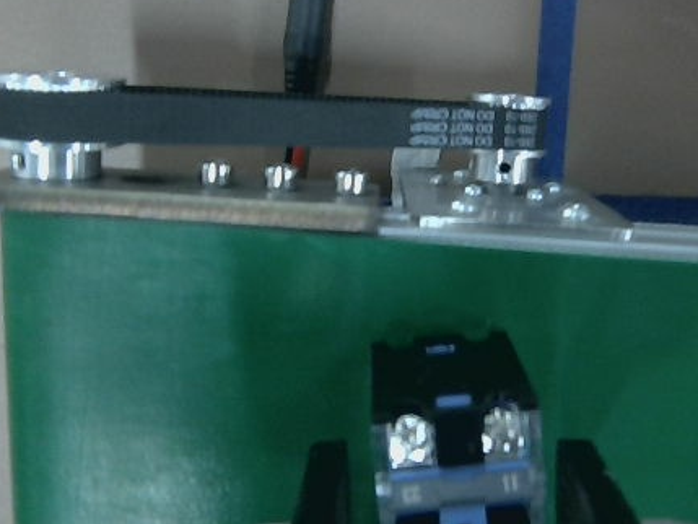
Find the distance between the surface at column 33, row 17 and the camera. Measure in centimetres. 21.4 cm
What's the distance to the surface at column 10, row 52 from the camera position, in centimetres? 21.7 cm
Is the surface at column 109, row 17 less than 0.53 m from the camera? yep
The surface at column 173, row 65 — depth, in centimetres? 21.6 cm
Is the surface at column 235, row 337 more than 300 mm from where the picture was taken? nope
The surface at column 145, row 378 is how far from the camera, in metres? 0.166 m
